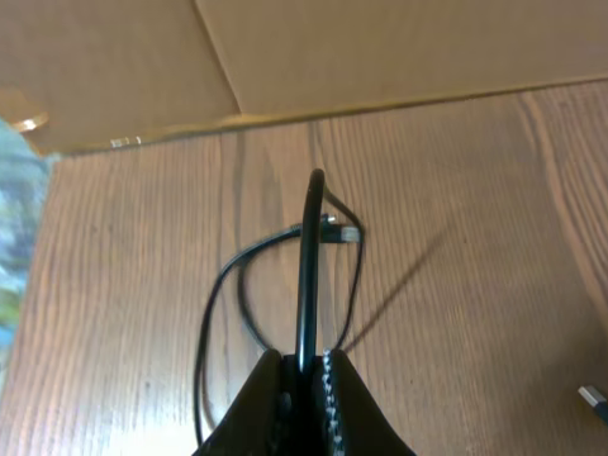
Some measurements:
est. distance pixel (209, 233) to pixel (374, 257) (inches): 5.6
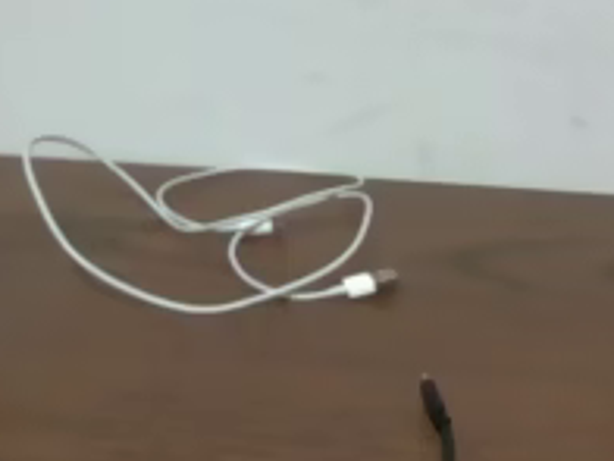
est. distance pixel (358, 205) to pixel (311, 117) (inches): 2.5
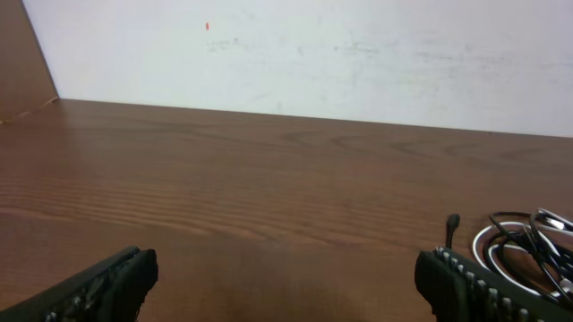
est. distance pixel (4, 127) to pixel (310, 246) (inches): 22.6
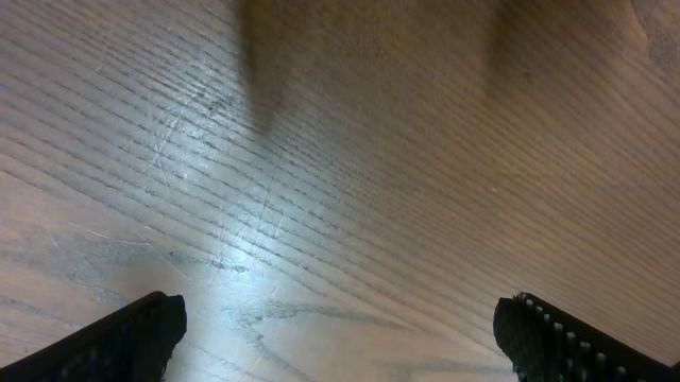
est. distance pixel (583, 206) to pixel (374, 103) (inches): 5.1
